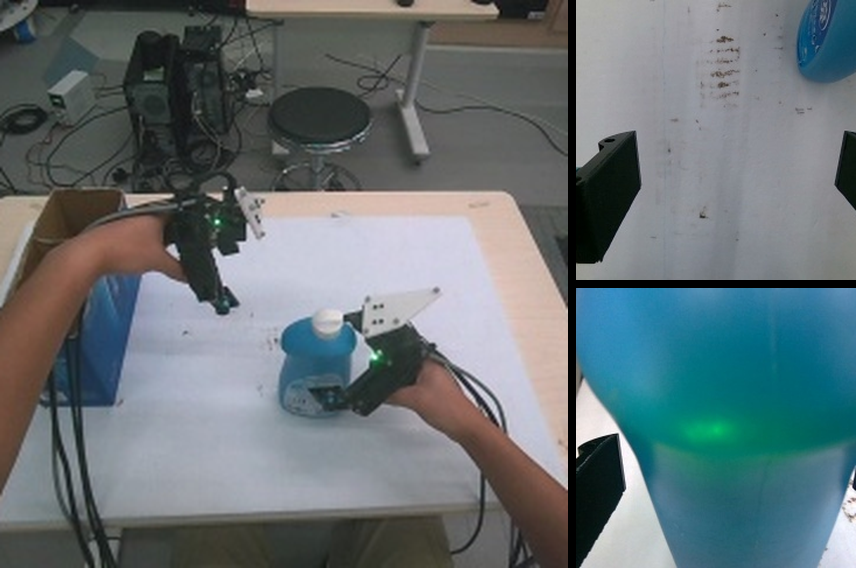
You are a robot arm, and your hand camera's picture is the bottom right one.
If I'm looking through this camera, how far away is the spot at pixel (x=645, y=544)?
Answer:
It's roughly 16.9 cm from the lens.
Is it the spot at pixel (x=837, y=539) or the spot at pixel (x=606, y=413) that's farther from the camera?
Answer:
The spot at pixel (x=606, y=413) lies farther out.
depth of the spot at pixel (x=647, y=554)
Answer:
Close to 16.3 cm.
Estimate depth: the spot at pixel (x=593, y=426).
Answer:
25.8 cm or so.
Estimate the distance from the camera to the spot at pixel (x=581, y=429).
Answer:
Depth: 25.5 cm.
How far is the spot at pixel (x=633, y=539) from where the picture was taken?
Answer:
Roughly 17.1 cm.
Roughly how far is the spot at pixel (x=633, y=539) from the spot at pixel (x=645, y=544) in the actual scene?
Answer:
My estimate is 0.9 cm.
